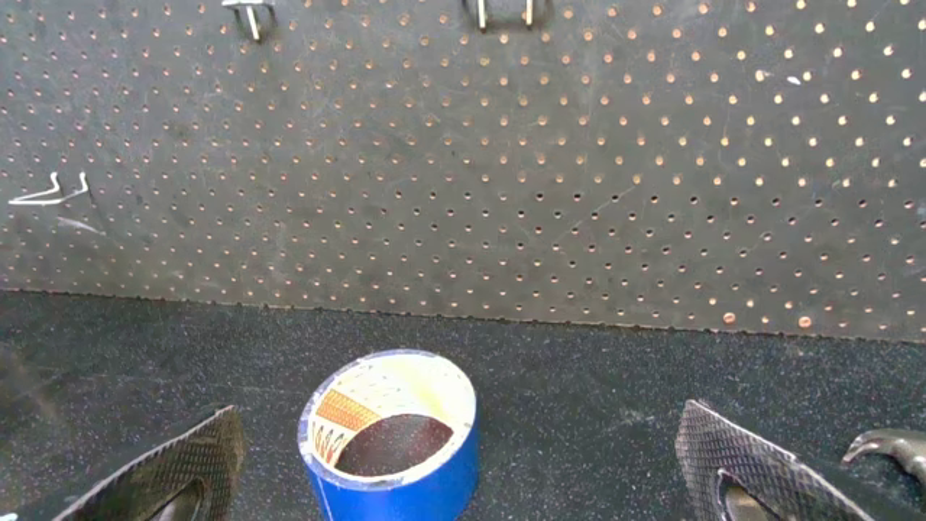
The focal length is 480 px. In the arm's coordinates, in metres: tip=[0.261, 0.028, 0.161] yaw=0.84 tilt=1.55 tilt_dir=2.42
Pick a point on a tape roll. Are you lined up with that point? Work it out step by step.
Tape roll: at (388, 436)
Where the gripper would land if lowered straight down: below the image
Offset right in the image ≈ -0.054 m
Offset up in the image ≈ 0.128 m
Image right, in the arm's axes = (cos(yaw), sin(yaw)) = (cos(0.84), sin(0.84)) = (0.667, 0.745)
Image up, in the arm's axes = (-sin(yaw), cos(yaw)) = (-0.745, 0.667)
Move = offset right × image right + offset up × image up = -0.054 × (0.667, 0.745) + 0.128 × (-0.745, 0.667) = (-0.131, 0.045) m
Goal = tip + move = (0.261, 0.028) + (-0.131, 0.045) = (0.130, 0.073) m
Distance to move = √((-0.131)² + 0.045²) = 0.139 m
Lined up (within 0.02 m)? 0.139 ≥ 0.02, so no
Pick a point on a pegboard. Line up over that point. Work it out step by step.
Pegboard: at (463, 174)
Where the gripper would land if lowered straight down: below the image
Offset right in the image ≈ -0.005 m
Offset up in the image ≈ 0.255 m
Image right, in the arm's axes = (cos(yaw), sin(yaw)) = (cos(0.84), sin(0.84)) = (0.667, 0.745)
Image up, in the arm's axes = (-sin(yaw), cos(yaw)) = (-0.745, 0.667)
Move = offset right × image right + offset up × image up = -0.005 × (0.667, 0.745) + 0.255 × (-0.745, 0.667) = (-0.193, 0.166) m
Goal = tip + move = (0.261, 0.028) + (-0.193, 0.166) = (0.068, 0.194) m
Distance to move = √((-0.193)² + 0.166²) = 0.255 m
Lined up before the move (within 0.02 m)? 0.255 ≥ 0.02, so no
